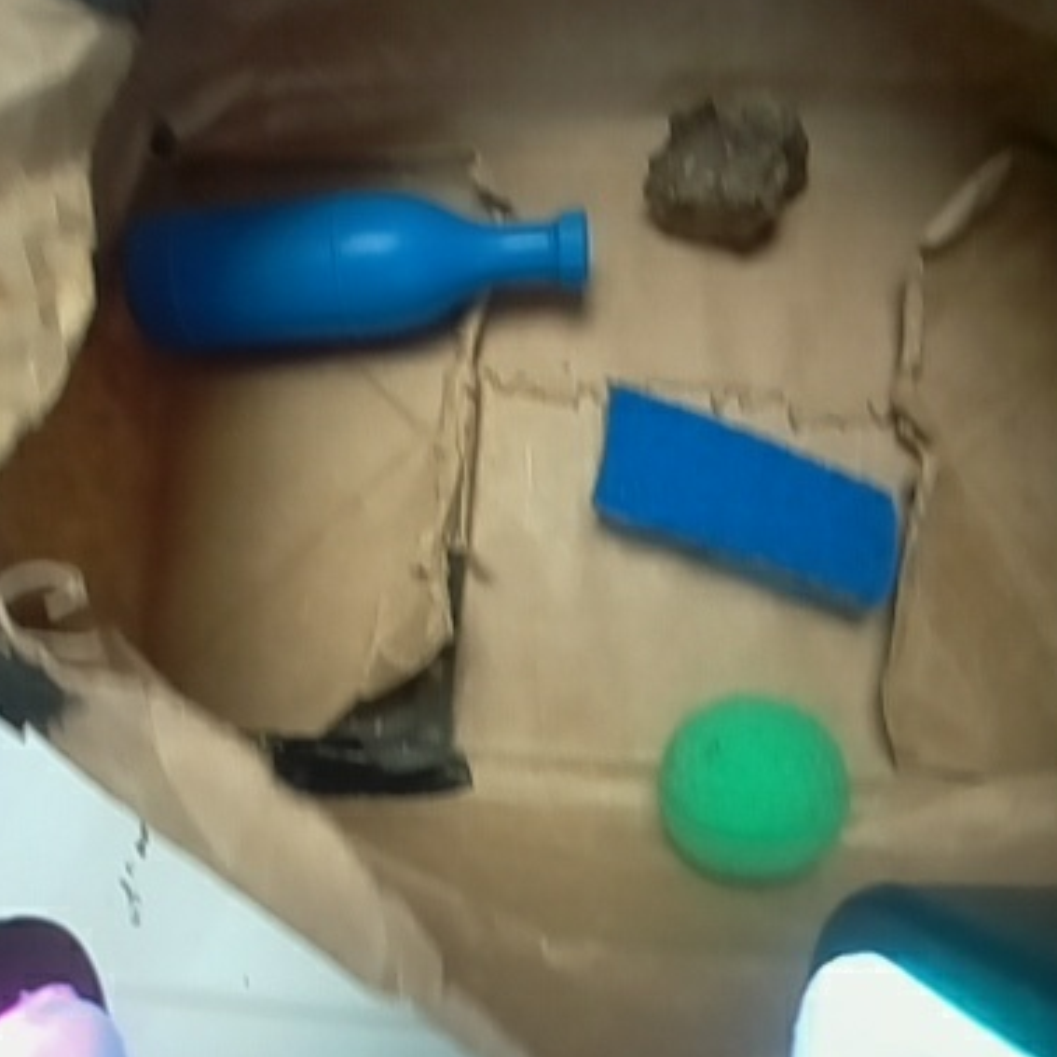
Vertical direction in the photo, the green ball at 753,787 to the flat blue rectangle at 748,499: up.
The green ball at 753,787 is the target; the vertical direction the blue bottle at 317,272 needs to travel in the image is down.
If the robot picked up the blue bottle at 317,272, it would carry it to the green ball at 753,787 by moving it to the right in the frame.
